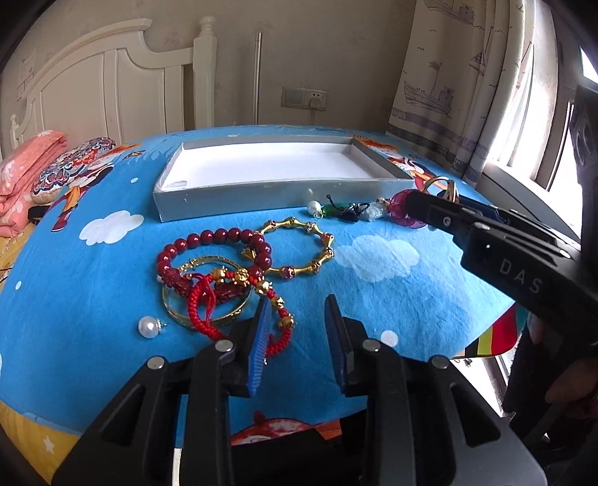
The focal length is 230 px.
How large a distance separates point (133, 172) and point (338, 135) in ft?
1.485

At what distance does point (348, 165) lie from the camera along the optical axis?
34.0 centimetres

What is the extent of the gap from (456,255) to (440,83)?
1.989 ft

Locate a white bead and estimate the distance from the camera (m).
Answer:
[314, 207], 0.219 m

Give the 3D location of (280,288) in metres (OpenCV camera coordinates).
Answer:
(-0.012, 0.028, 0.155)

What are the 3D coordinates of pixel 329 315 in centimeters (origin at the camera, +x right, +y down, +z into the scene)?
(1.4, 3.3, 10.4)

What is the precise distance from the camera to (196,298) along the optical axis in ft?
0.405

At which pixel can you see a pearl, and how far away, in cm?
(149, 326), 10.9 cm

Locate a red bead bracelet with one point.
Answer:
(209, 247)

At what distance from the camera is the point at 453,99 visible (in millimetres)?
470

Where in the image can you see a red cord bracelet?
(209, 299)

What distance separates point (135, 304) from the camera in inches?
5.01

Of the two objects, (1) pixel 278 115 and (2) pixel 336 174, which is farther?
(1) pixel 278 115

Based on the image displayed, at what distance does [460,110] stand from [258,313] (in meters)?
0.724

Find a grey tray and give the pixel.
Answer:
(261, 196)

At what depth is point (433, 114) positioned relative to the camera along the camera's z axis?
0.515 metres

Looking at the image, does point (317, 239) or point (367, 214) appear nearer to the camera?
point (317, 239)

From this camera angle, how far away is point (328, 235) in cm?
19.3

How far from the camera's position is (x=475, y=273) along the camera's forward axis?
0.242 ft

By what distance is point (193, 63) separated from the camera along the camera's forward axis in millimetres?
561

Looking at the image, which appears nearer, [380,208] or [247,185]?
[247,185]

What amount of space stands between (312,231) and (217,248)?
0.269 ft

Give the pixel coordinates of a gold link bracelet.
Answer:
(310, 242)
